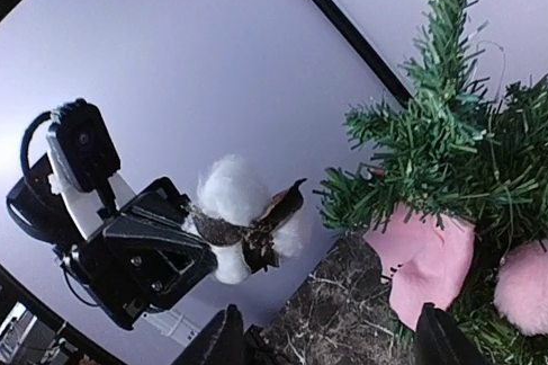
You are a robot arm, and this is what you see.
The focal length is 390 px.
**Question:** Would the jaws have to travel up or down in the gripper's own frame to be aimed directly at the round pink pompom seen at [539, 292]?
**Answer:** Down

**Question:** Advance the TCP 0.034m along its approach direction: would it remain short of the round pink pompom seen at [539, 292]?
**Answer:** Yep

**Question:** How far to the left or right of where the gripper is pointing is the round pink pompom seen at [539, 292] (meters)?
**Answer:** Right by 0.111m

